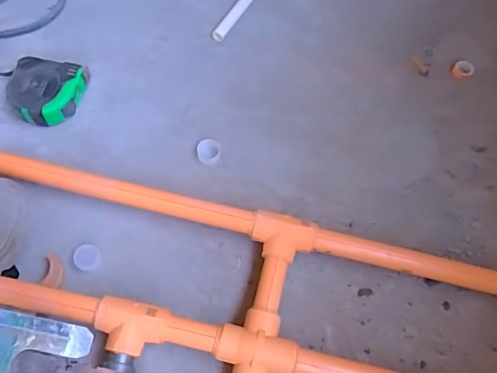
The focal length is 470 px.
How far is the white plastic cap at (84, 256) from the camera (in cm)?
51.4
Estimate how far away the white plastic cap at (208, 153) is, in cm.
57.6
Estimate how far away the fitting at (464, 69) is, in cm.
64.7
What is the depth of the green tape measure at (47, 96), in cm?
58.9
